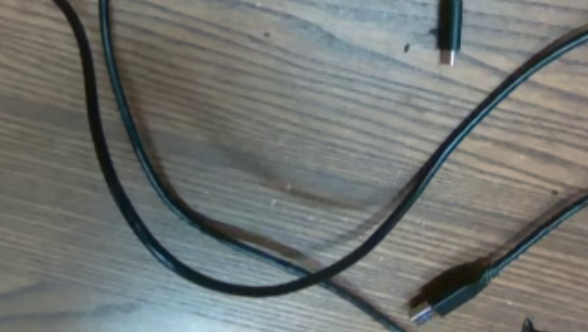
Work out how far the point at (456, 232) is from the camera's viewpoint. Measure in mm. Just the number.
304
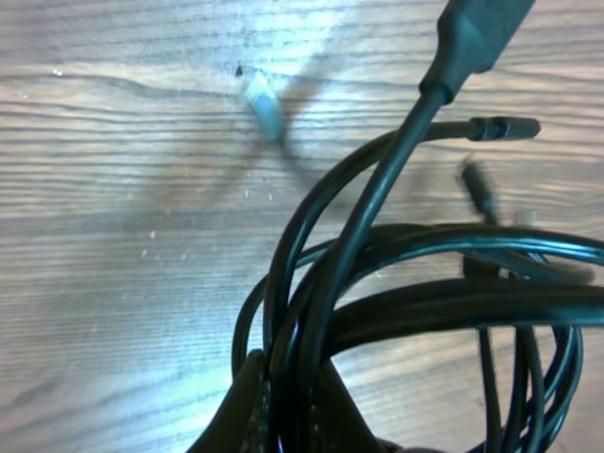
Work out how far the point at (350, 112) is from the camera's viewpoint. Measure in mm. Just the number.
217
